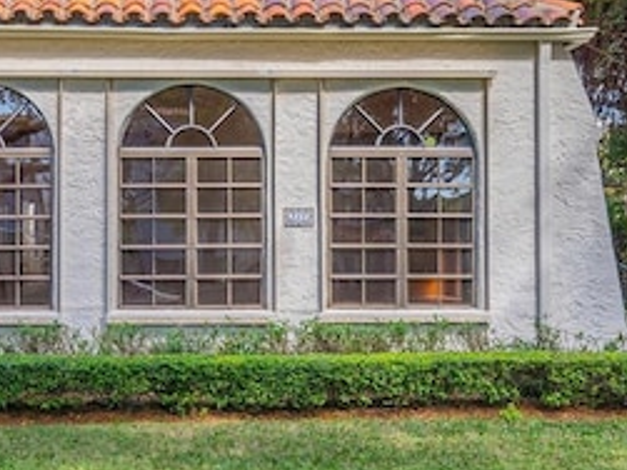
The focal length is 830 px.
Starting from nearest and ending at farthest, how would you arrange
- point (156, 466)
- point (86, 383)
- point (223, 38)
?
1. point (156, 466)
2. point (86, 383)
3. point (223, 38)

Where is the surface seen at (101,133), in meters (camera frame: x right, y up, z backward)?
(-2.38, 1.13, -9.01)

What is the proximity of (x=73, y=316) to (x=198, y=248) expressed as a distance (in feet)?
5.14

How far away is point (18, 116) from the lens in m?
8.95

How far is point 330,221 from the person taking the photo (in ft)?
30.9

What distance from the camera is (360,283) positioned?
9.49 m

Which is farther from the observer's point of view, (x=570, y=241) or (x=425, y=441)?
(x=570, y=241)

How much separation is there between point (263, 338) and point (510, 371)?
2.50m

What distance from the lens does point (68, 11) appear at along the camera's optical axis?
8.56m

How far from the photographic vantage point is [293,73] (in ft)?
30.2

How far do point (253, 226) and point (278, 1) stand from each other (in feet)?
8.24

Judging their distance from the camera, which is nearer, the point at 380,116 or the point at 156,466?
the point at 156,466

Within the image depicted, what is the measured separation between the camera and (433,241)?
9.62 meters

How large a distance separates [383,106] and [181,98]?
2.29 m

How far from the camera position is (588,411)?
27.9 ft

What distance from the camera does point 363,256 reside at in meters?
9.49

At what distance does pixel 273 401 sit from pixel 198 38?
3971 mm

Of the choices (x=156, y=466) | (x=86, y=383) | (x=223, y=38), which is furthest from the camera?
(x=223, y=38)

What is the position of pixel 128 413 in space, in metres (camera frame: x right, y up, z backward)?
(-1.79, -1.72, -7.88)

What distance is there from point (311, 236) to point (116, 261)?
85.8 inches

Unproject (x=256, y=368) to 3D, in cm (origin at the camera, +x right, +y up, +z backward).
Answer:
(-57, -126, -791)

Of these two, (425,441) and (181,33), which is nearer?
(425,441)

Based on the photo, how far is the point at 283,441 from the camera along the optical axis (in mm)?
6991
